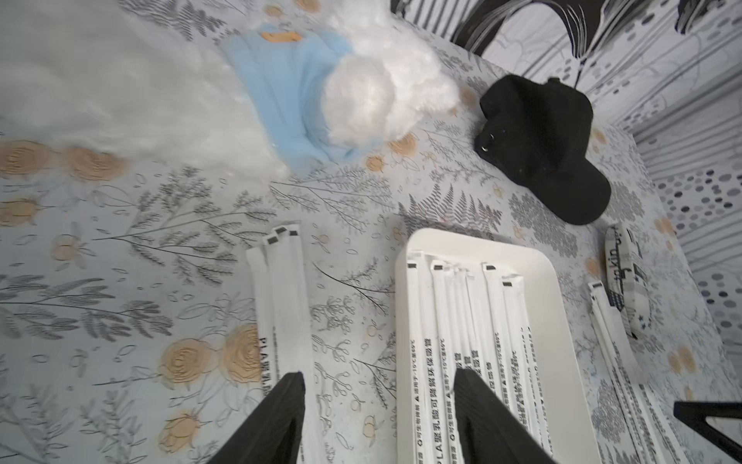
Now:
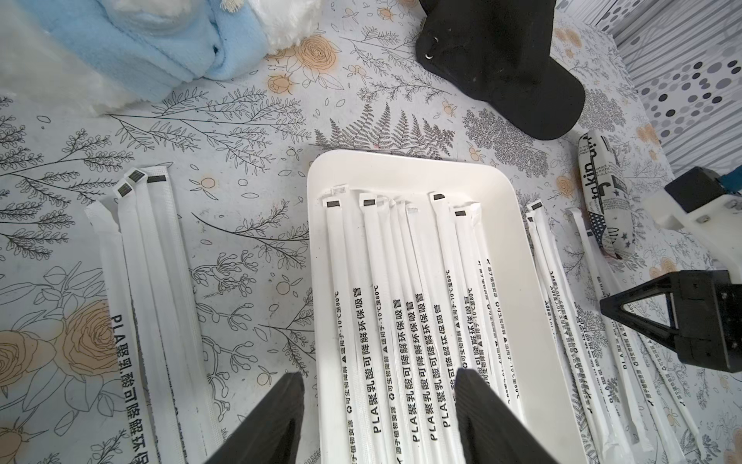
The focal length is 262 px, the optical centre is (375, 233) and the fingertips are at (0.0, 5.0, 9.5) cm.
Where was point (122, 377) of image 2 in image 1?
[263, 388]
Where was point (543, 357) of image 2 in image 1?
[576, 424]
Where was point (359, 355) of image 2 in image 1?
[428, 397]
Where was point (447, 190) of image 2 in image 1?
[497, 262]
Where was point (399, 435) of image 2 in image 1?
out of view
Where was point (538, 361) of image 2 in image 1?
[572, 426]
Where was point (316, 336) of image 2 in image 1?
[397, 376]
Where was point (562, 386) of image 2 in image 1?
[594, 453]
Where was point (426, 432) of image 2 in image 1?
out of view
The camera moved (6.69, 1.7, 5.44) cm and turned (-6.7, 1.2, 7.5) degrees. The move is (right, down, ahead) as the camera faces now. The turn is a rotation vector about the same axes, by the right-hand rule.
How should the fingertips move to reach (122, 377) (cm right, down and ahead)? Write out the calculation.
In image 1: (263, 388)
Lens distortion: small
With the camera's turn undone = (263, 388) rotated by (6.7, -1.2, -7.5) degrees = (282, 363)
Disparity in x = 282 − 122 = 160 px
Pixels from centre = 282 − 375 = -93 px
Depth = (focal length × move right − pixels from centre × move ahead) / disparity = (262 × 6.69 − (-93) × 5.44) / 160 = (1752.78 − (-505.92)) / 160 = 2258.7 / 160 = 14.1 cm
Right of the camera ≈ -13.7 cm
Down from the camera ≈ 7.3 cm
From the fingertips = (right, down, depth) − fingertips = (-13.7, 7.3, 14.1) − (0.0, 5.0, 9.5) = (-13.7, 2.3, 4.6) cm
Between the fingers? no
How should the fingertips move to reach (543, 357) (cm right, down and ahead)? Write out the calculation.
In image 1: (576, 424)
Lens distortion: small
With the camera's turn undone = (576, 424) rotated by (6.7, -1.2, -7.5) degrees = (574, 354)
Disparity in x = 574 − 543 = 31 px
Pixels from centre = 574 − 375 = 199 px
Depth = (focal length × move right − pixels from centre × move ahead) / disparity = (262 × 6.69 − 199 × 5.44) / 31 = (1752.78 − 1082.56) / 31 = 670.22 / 31 = 21.6 cm
Right of the camera ≈ 13.9 cm
Down from the camera ≈ 9.6 cm
From the fingertips = (right, down, depth) − fingertips = (13.9, 9.6, 21.6) − (0.0, 5.0, 9.5) = (13.9, 4.6, 12.1) cm
Between the fingers? no
